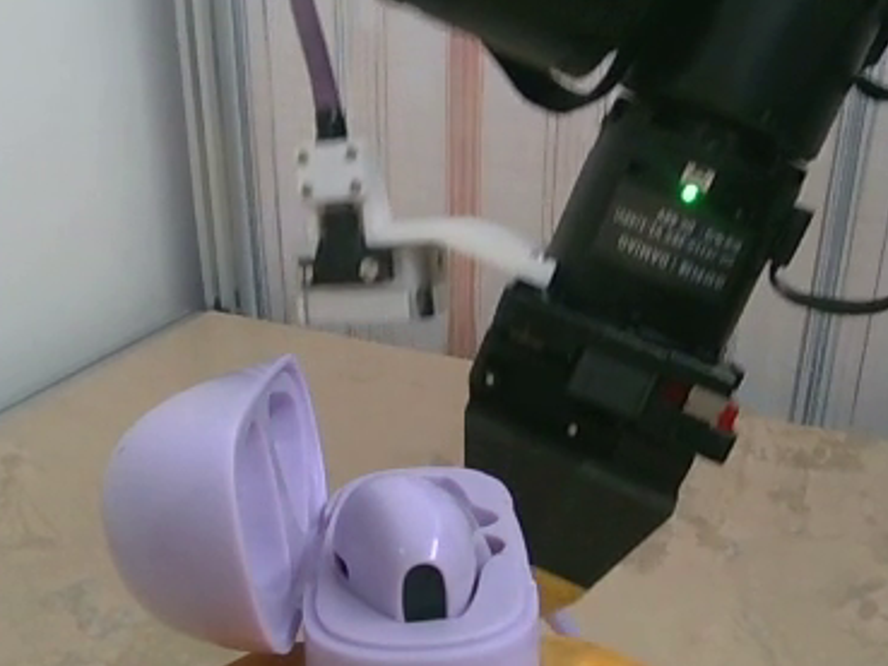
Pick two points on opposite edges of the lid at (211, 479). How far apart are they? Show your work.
True span ≈ 2.3 cm
Endpoints: (197, 385), (238, 648)
Apparent span = √((238 − 197)² + (648 − 385)²) = 266 px
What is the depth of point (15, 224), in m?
0.790
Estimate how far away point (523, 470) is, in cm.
24.7
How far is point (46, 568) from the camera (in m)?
0.529
